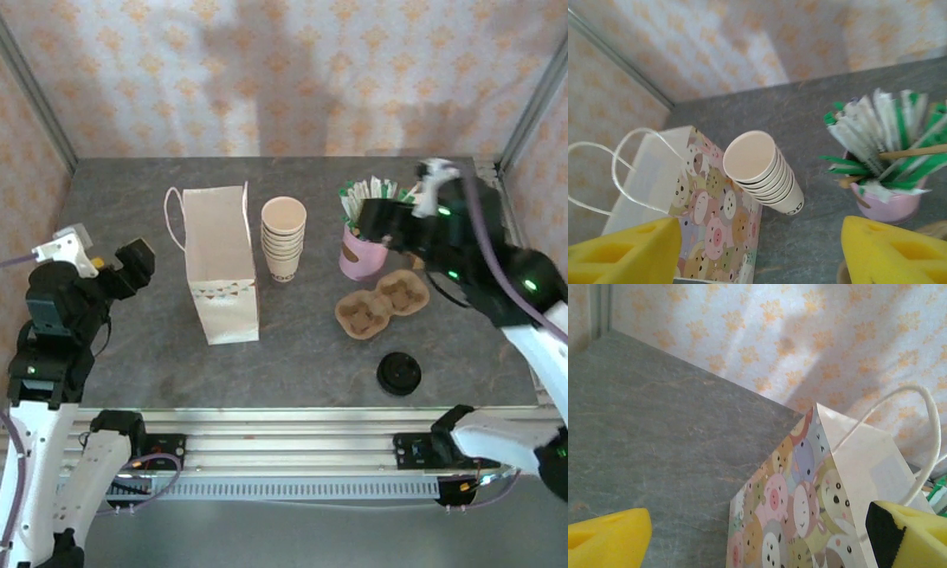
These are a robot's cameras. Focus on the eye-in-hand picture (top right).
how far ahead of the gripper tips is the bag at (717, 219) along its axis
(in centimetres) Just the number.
21.3
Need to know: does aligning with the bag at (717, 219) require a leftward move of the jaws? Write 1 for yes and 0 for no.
1
